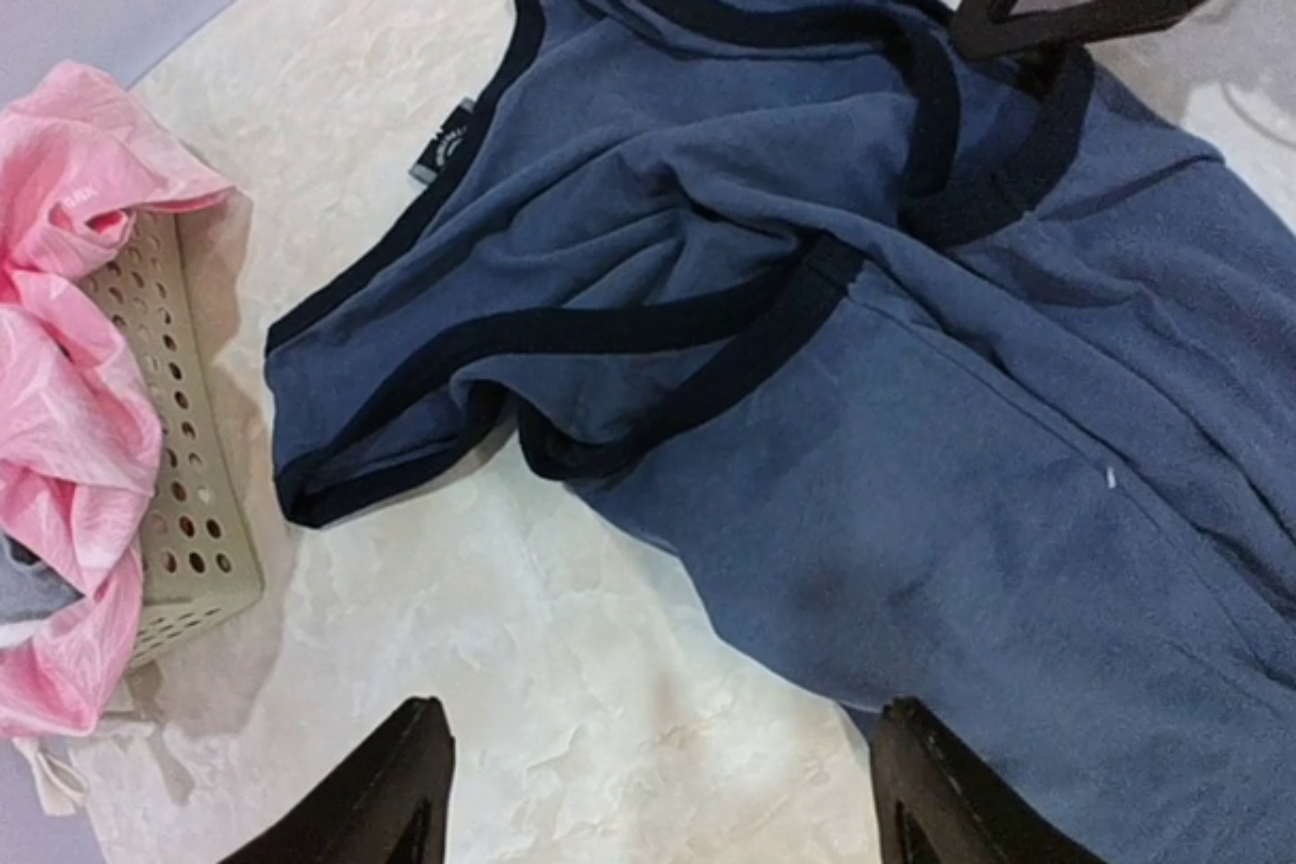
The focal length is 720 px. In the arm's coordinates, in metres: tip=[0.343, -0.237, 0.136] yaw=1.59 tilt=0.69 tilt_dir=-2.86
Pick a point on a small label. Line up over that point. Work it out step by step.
Small label: pixel (424, 171)
Where the gripper would land: (745, 630)
Gap right in the image ≈ -0.127 m
Gap up in the image ≈ 0.172 m
Image right, in the arm's axes = (cos(yaw), sin(yaw)) = (cos(1.59), sin(1.59)) = (-0.019, 1.000)
Image up, in the arm's axes = (-sin(yaw), cos(yaw)) = (-1.000, -0.019)
Move = gap right · image right + gap up · image up = -0.127 · (-0.019, 1.000) + 0.172 · (-1.000, -0.019) = (-0.170, -0.130) m
New position = tip + move = (0.343, -0.237) + (-0.170, -0.130) = (0.173, -0.367) m
Length of the move = √((-0.170)² + (-0.130)²) = 0.214 m
Already lined up (within 0.02 m)? 0.214 ≥ 0.02, so no
